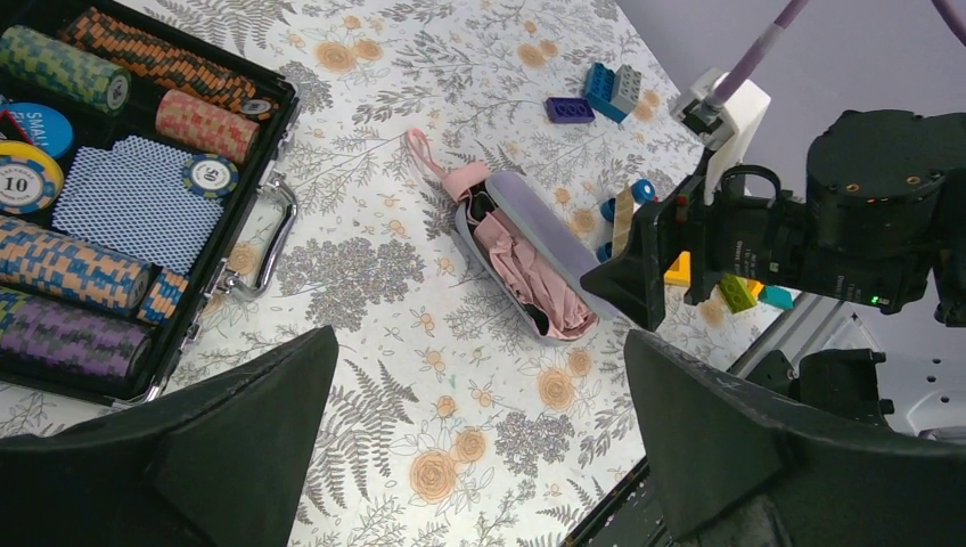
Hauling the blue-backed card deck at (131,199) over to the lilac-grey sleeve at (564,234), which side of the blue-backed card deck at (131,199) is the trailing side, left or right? Left.
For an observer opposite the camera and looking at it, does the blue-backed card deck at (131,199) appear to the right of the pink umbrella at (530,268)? Yes.
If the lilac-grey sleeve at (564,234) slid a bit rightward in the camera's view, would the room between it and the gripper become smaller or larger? Larger.
